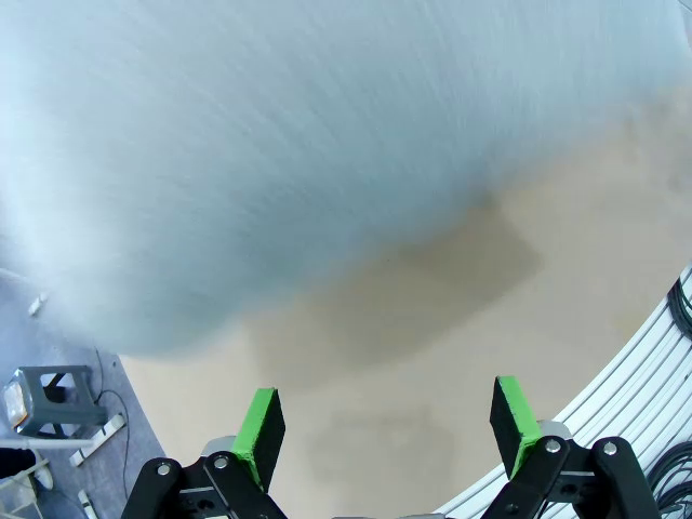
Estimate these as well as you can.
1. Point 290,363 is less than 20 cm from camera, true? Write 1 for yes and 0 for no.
0
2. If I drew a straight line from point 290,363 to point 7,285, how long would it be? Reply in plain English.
A straight line from point 290,363 to point 7,285 would be 272.3 cm long.
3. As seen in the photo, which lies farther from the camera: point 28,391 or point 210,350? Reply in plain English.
Comparing point 210,350 and point 28,391, the more distant object is point 28,391.
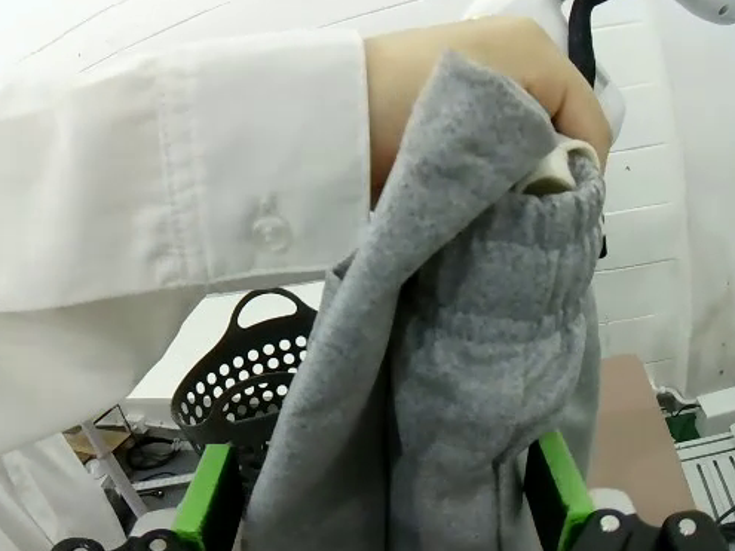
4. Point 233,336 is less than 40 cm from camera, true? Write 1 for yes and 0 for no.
0
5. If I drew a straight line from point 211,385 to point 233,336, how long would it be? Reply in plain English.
A straight line from point 211,385 to point 233,336 would be 7.7 cm long.
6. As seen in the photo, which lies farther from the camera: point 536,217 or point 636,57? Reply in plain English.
Comparing point 636,57 and point 536,217, the more distant object is point 636,57.
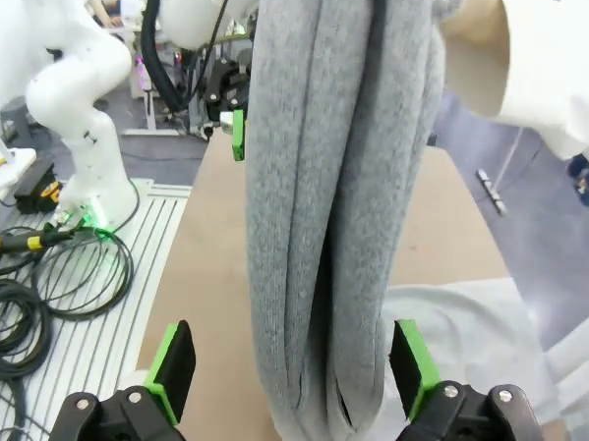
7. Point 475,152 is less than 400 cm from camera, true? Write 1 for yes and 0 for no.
1
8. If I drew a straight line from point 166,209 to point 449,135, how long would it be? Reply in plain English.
A straight line from point 166,209 to point 449,135 would be 276.1 cm long.
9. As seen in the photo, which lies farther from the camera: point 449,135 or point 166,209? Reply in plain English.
Comparing point 166,209 and point 449,135, the more distant object is point 449,135.
